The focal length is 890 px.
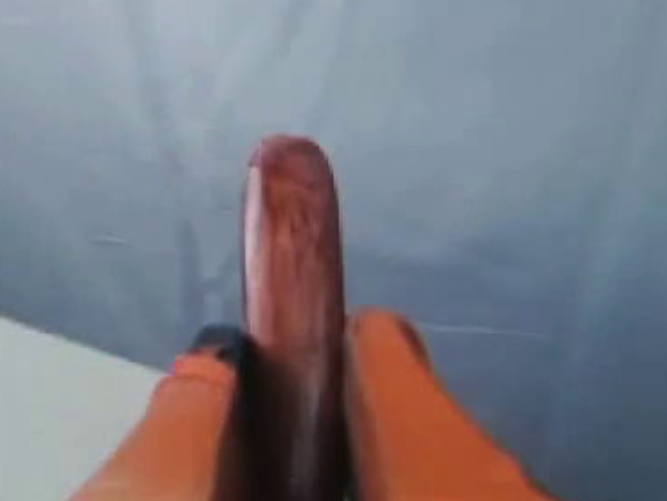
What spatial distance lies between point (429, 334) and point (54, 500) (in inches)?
9.52

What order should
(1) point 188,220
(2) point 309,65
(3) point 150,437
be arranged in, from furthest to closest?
(1) point 188,220 > (2) point 309,65 > (3) point 150,437

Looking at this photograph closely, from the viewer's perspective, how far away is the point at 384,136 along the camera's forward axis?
48.0 cm

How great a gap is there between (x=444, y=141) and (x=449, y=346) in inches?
5.90

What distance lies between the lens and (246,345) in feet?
0.364

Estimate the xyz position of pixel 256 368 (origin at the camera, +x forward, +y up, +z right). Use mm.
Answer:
(112, -15, -10)

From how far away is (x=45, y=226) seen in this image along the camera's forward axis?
2.200 ft

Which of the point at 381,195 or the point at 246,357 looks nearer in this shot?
the point at 246,357

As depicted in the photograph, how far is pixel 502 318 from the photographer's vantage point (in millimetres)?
526

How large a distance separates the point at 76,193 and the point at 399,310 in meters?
0.248

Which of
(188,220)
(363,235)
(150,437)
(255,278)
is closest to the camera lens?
(150,437)

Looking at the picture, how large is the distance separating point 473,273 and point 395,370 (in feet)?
1.372

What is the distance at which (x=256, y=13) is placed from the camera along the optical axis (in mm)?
464

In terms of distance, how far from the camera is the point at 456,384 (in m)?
0.578

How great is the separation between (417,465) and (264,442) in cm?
3.2

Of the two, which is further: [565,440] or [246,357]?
[565,440]

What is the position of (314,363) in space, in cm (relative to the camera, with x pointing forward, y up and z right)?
(11.1, -1.4, -0.2)

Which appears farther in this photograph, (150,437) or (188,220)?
(188,220)

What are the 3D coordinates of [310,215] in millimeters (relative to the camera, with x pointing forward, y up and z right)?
(112, 4, -3)

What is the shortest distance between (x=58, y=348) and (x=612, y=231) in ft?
0.985

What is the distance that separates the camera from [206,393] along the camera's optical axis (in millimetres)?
98

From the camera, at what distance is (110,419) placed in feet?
1.509

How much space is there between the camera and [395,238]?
1.721 ft
